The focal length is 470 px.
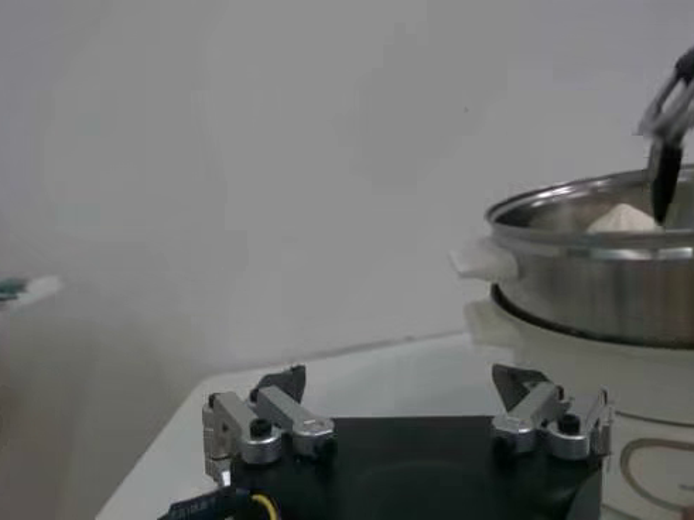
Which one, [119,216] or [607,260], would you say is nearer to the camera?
[607,260]

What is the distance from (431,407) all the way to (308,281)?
269 millimetres

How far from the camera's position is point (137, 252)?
70.1cm

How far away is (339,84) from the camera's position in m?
0.628

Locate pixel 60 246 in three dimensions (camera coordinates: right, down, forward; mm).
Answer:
(-421, -19, 706)

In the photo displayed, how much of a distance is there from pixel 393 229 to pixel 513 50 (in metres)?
0.288

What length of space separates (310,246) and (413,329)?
0.200 m

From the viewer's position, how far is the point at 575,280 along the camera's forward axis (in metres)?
0.287

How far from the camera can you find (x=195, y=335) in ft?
2.387

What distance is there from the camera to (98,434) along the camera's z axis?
0.780 metres

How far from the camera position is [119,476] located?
0.797 meters

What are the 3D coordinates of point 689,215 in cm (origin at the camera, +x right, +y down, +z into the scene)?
(33.3, -4.3, 42.8)

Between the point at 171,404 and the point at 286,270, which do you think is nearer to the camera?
the point at 286,270

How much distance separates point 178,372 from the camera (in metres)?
0.744

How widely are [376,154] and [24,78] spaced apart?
485mm

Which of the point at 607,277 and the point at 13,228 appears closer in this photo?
the point at 607,277

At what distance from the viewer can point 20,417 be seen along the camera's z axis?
2.562 feet

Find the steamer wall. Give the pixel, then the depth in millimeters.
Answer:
(669, 277), 248 millimeters
